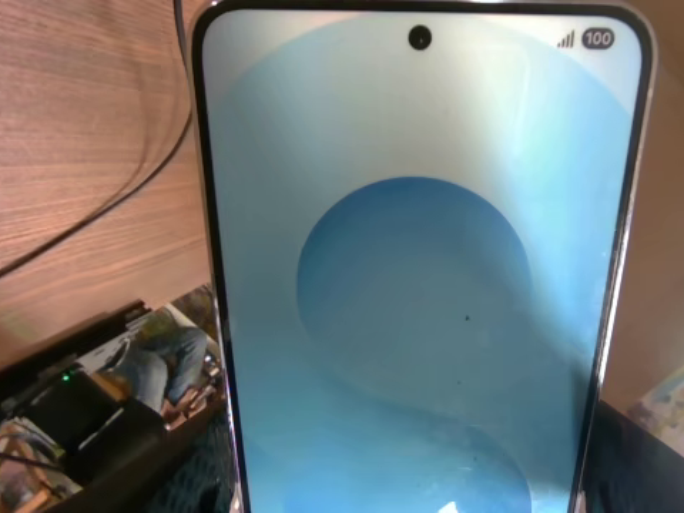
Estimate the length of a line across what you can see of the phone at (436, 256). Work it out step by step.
Actual span ~ 7.2 cm
Opposite edges: (211, 256), (622, 256)
Span in pixels = 622 - 211 = 411 px
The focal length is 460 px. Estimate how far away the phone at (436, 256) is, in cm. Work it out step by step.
Distance = focal length * actual span / span in pixels = 460 * 7.2 / 411 = 8.1 cm
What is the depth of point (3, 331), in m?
0.38
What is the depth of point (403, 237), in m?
0.08
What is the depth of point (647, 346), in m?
0.91
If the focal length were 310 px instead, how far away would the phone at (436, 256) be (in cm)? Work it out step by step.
Distance = focal length * actual span / span in pixels = 310 * 7.2 / 411 = 5.4 cm
